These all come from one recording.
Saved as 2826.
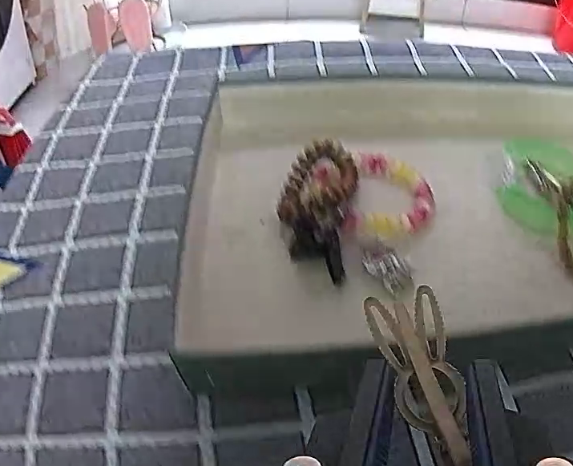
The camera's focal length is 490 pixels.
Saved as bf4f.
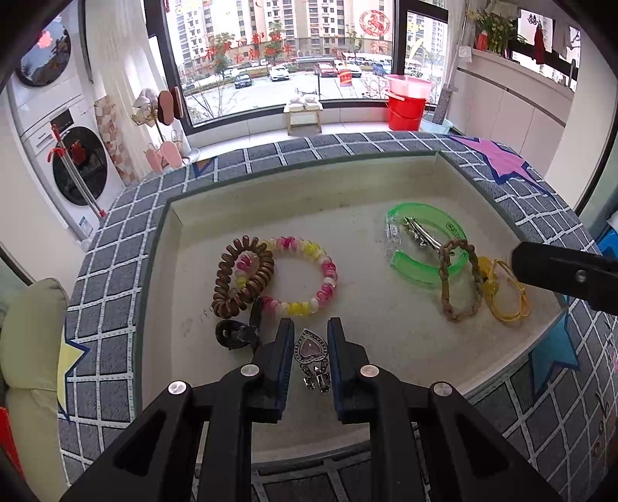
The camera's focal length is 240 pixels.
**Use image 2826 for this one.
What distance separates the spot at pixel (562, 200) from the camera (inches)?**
The camera is 9.4 inches from the spot at pixel (562, 200).

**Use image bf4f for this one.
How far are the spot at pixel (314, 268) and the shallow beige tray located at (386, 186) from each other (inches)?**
Estimated: 3.7 inches.

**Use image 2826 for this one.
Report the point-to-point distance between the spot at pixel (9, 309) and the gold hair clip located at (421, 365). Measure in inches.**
~9.1 inches

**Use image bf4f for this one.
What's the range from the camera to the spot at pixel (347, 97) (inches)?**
Approximately 61.7 inches.

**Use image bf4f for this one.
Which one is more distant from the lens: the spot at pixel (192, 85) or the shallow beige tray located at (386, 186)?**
The spot at pixel (192, 85) is more distant.

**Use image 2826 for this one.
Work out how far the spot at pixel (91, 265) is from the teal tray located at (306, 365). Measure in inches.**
Looks like 5.7 inches.

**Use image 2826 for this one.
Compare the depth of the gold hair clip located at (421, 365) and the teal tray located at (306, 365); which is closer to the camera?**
Closer: the gold hair clip

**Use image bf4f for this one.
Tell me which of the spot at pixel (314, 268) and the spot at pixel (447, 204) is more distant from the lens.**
The spot at pixel (447, 204) is further.

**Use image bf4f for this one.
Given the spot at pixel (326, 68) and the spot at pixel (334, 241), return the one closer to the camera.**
The closer one is the spot at pixel (334, 241).

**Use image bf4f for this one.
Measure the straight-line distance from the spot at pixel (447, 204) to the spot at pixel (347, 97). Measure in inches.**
They're about 75.7 inches apart.

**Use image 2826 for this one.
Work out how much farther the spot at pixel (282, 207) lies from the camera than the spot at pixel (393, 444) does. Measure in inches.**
It's 3.2 inches deeper.

